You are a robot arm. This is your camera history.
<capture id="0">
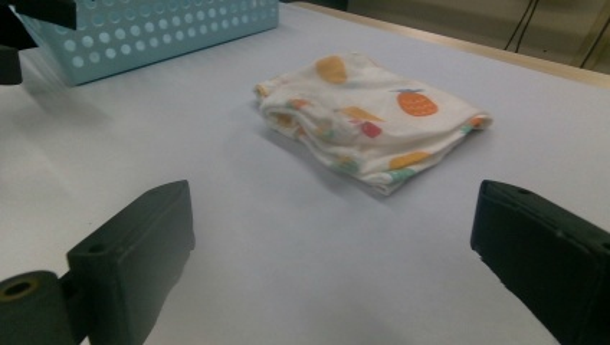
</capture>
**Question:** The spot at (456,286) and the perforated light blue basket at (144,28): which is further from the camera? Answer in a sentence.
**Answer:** I think the perforated light blue basket at (144,28).

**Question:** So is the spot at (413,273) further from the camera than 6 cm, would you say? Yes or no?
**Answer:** yes

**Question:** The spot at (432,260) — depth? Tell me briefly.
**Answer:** Depth: 15.8 cm.

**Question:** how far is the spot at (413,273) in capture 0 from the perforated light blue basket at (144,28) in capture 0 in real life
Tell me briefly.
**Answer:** Estimated: 33.9 cm.

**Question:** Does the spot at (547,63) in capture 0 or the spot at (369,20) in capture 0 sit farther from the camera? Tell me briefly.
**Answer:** The spot at (369,20) in capture 0, I'd say.

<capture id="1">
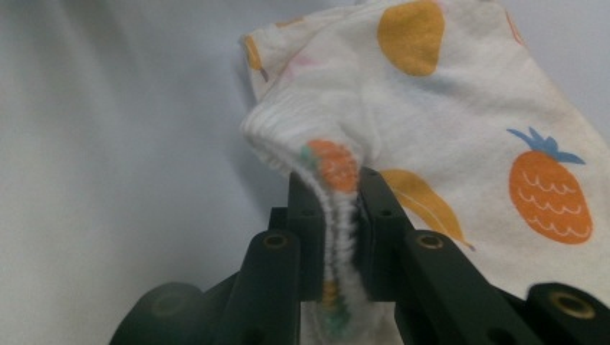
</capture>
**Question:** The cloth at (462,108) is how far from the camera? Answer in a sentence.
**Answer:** I'd say 10.4 cm.

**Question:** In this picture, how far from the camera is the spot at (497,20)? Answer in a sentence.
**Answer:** The camera is 12.2 cm from the spot at (497,20).

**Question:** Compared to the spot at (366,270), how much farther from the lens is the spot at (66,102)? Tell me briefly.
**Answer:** Just about 4.8 cm.

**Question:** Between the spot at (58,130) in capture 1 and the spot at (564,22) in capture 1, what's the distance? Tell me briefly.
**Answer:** About 25.2 cm apart.

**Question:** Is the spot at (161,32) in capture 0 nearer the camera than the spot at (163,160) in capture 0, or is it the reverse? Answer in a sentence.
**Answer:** The spot at (163,160) in capture 0 is closest.

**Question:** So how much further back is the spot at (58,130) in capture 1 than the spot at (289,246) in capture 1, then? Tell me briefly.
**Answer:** About 5.2 cm.

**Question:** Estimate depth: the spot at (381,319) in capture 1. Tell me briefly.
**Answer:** Depth: 7.8 cm.

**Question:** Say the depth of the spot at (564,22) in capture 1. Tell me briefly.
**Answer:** 17.1 cm, roughly.

